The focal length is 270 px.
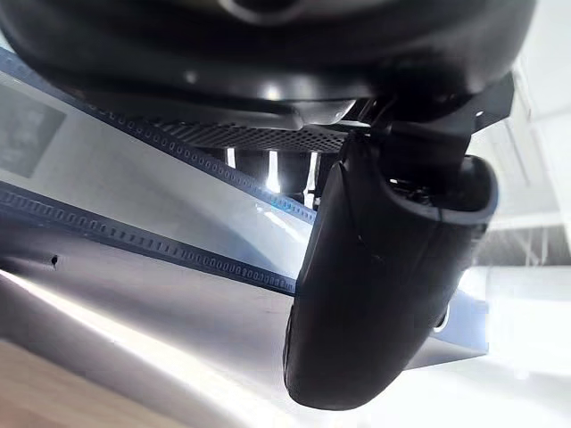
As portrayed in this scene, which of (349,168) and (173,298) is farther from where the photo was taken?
(173,298)

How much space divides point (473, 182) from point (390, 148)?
0.015 metres

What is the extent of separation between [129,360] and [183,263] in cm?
11.2

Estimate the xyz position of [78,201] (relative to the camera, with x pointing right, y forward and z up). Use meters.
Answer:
(-0.059, 0.072, 0.007)

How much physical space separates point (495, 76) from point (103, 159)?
95 mm

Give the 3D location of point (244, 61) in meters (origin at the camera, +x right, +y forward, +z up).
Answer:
(-0.008, 0.041, 0.025)

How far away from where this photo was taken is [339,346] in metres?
0.059

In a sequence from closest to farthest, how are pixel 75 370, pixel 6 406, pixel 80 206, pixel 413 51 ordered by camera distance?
1. pixel 413 51
2. pixel 80 206
3. pixel 6 406
4. pixel 75 370

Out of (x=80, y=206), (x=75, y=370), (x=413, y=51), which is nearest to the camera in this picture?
(x=413, y=51)

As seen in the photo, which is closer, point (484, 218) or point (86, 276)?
point (484, 218)

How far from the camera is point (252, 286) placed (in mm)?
91

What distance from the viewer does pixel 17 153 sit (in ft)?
0.226

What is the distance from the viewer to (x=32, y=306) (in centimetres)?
12.5

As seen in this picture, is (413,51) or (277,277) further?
(277,277)

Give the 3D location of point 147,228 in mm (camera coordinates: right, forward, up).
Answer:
(-44, 80, 0)

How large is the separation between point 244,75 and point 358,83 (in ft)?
0.061

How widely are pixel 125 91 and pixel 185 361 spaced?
162 mm

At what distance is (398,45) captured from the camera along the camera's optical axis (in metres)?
0.039

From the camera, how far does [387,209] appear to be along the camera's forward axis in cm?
4.2

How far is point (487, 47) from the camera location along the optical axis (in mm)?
40

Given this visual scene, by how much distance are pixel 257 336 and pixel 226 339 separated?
0.017 meters

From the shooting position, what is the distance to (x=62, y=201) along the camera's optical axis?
0.072 metres

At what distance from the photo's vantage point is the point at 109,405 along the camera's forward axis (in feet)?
0.426
